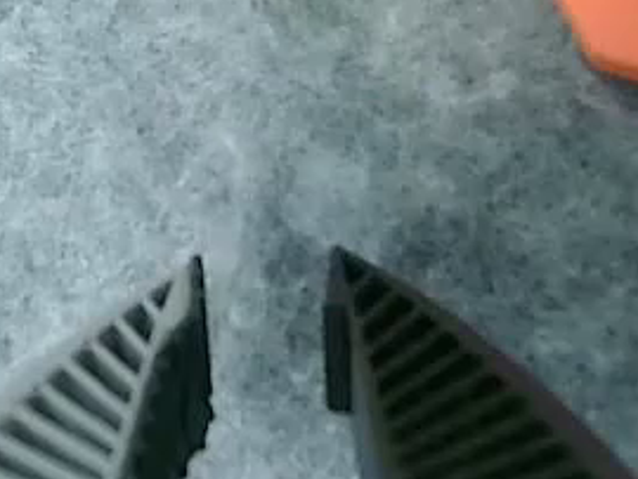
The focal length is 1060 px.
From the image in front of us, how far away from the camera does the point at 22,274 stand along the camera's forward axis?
16.8 centimetres

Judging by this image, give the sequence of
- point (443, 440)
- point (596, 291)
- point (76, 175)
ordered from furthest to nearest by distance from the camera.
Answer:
1. point (76, 175)
2. point (596, 291)
3. point (443, 440)

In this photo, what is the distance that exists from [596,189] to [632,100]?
1.3 cm

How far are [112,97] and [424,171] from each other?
0.051 meters

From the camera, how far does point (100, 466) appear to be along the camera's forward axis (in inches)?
3.74

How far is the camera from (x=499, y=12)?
15.2 centimetres

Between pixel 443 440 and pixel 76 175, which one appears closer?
pixel 443 440

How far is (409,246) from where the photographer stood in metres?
0.151

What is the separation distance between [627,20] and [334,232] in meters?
0.050

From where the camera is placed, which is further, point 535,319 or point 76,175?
point 76,175

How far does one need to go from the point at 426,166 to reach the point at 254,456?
4.8 centimetres

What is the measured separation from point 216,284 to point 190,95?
2.9cm

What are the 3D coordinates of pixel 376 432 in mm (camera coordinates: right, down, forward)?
(5, 18, 101)

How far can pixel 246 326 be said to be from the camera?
157 mm

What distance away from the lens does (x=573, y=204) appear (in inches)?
5.78

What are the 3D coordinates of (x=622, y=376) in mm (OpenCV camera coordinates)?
(40, 18, 143)

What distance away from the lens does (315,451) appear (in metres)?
0.152

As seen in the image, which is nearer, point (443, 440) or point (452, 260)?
point (443, 440)

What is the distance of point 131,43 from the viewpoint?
0.167m

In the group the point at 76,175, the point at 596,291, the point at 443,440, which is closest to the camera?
the point at 443,440

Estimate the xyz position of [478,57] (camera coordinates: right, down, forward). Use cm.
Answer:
(2.3, -2.6, 15.2)

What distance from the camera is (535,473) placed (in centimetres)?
9.4
